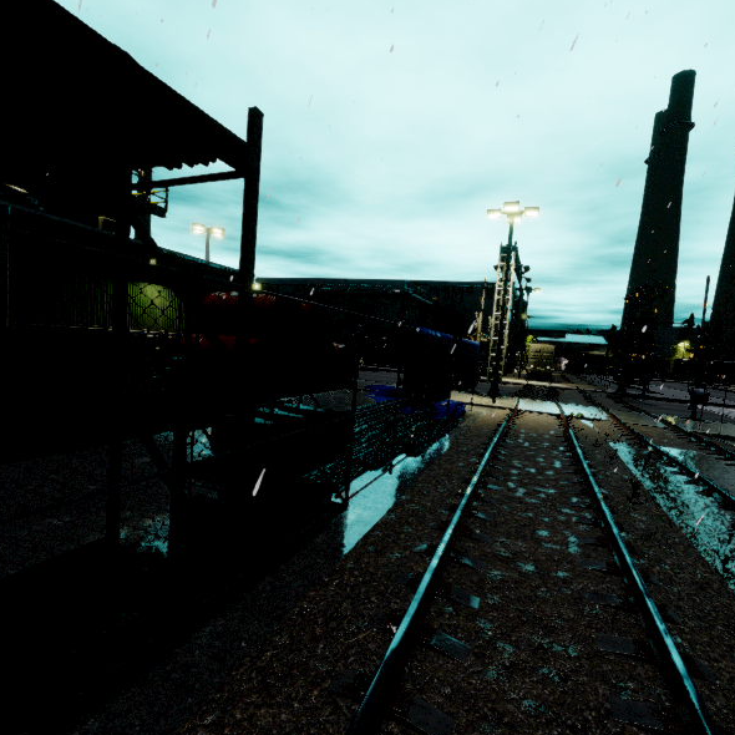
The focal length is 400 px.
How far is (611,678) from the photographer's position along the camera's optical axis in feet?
10.6

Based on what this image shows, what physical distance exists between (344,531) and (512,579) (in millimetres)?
2318

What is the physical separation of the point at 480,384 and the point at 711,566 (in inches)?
1260

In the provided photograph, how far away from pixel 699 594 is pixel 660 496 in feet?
13.8

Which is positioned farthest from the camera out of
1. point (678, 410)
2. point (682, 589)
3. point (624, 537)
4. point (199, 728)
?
point (678, 410)

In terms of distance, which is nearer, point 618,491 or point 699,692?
point 699,692

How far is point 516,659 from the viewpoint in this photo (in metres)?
3.34

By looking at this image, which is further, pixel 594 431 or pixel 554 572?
pixel 594 431

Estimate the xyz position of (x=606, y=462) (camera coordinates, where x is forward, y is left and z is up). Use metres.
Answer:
(10.38, -6.21, -2.50)

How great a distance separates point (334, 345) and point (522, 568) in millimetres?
3829

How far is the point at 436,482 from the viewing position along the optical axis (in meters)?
7.83

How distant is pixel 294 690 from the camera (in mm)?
2897

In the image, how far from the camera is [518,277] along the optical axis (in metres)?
26.4

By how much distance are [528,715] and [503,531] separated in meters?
3.08

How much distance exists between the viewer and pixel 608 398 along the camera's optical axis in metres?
31.9

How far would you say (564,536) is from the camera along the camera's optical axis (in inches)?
228

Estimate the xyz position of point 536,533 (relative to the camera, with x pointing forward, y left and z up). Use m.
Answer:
(5.79, -2.46, -2.44)

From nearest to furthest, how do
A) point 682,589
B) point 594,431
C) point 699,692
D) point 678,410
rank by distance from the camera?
point 699,692, point 682,589, point 594,431, point 678,410

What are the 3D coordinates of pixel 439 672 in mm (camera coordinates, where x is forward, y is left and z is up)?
(3134, -570, -2429)

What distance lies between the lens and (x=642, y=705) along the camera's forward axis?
9.63 ft

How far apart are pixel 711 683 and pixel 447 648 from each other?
2.14 metres

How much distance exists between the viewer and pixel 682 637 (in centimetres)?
376

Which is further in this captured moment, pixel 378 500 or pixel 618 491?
pixel 618 491
